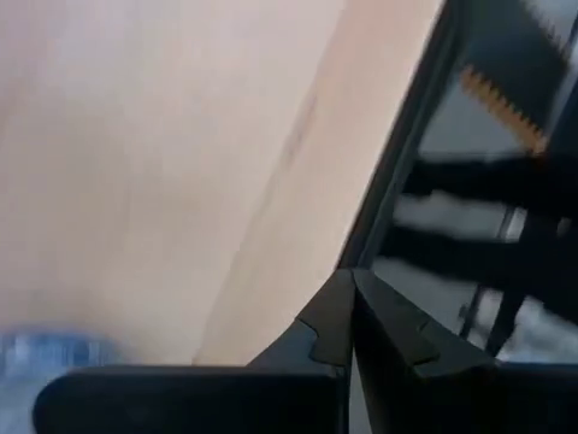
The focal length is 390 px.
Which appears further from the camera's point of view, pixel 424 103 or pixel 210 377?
pixel 424 103

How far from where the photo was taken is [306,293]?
19.1 centimetres

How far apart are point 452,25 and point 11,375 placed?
24.0 cm

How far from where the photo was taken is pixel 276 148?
169 mm

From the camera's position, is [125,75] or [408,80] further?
[408,80]

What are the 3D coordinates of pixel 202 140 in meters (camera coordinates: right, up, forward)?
(-0.033, 0.029, 0.154)

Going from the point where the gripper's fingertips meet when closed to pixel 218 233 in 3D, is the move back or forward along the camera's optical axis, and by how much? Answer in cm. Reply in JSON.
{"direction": "forward", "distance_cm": 5.5}

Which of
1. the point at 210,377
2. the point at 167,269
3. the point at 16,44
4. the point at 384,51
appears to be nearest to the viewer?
the point at 210,377

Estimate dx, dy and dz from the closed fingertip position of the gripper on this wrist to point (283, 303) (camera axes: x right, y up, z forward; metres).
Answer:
(-0.021, -0.021, 0.077)

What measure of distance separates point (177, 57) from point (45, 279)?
0.089 m

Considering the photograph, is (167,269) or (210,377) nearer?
(210,377)

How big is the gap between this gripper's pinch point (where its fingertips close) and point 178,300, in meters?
0.083

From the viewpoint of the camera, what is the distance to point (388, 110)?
195mm

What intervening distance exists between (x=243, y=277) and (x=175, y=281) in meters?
0.029

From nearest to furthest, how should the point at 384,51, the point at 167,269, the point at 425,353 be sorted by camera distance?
the point at 425,353 < the point at 167,269 < the point at 384,51

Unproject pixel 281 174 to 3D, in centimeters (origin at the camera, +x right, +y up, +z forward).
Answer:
(-0.3, 1.9, 17.3)

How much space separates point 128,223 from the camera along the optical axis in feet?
0.480

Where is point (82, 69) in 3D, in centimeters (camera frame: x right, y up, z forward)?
(-6.7, 4.8, 13.1)

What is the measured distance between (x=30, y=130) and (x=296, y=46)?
10.3 cm

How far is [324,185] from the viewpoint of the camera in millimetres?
185

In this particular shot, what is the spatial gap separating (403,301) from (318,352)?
0.091ft

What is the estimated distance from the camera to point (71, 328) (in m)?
0.143

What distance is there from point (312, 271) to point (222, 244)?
49 millimetres

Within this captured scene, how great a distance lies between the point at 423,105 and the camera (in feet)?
0.674

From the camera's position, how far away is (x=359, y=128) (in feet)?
0.619

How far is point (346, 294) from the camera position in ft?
0.281

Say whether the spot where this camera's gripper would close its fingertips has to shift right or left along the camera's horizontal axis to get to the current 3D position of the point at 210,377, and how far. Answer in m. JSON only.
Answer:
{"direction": "left", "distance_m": 0.026}
